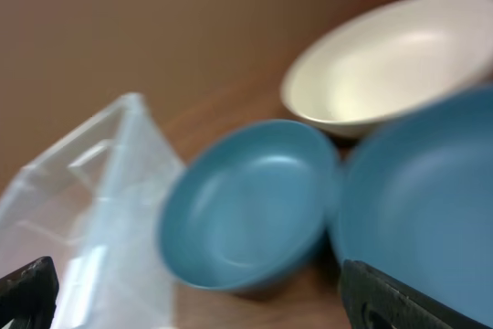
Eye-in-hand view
How far ahead, along the approach direction, is the blue bowl near (428, 210) from the gripper fingers in m? Digits only.
0.122
By how much, and which way, is the blue bowl near (428, 210) off to the side of the gripper in m? Digits only. Positive means right.
+0.172
